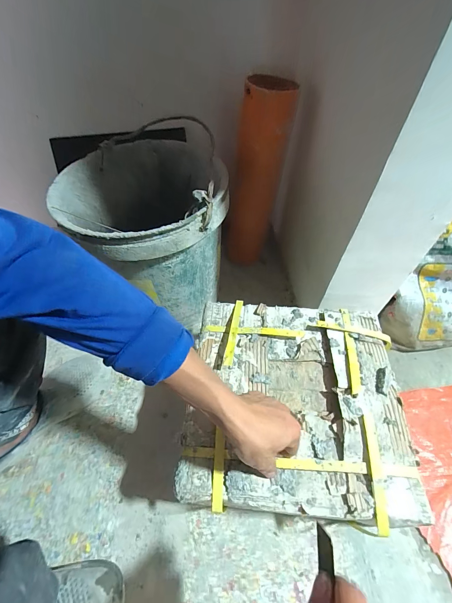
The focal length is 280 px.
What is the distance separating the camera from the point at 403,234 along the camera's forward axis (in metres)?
0.429

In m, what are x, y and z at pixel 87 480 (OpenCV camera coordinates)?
(-0.244, 0.316, 0.487)

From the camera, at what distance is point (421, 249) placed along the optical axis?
0.460 metres

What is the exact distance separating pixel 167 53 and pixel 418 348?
0.759 m

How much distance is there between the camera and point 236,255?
0.845m

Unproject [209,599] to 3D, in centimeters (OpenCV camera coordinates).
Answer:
(-2.4, 42.7, 39.4)

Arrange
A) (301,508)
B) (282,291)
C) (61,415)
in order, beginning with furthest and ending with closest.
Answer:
(282,291) > (61,415) > (301,508)

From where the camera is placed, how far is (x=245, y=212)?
789 mm

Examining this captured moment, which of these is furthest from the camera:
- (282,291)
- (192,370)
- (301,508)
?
(282,291)

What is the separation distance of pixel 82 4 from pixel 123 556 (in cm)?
80.5

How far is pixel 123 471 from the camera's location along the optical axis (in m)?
0.497

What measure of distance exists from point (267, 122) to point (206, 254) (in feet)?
0.987

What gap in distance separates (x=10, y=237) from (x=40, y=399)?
1.380ft

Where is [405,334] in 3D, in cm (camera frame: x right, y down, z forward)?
(42.7, 7.8, 65.6)

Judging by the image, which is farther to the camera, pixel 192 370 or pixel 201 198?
pixel 201 198

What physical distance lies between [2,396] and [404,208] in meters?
0.625

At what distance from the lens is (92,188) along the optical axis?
22.61 inches

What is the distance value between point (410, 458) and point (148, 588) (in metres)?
0.417

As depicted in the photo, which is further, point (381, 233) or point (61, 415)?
point (61, 415)

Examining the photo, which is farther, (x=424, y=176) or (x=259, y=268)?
(x=259, y=268)

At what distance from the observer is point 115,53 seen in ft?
1.390

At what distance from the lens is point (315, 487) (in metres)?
0.347

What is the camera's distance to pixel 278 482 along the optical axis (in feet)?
1.148
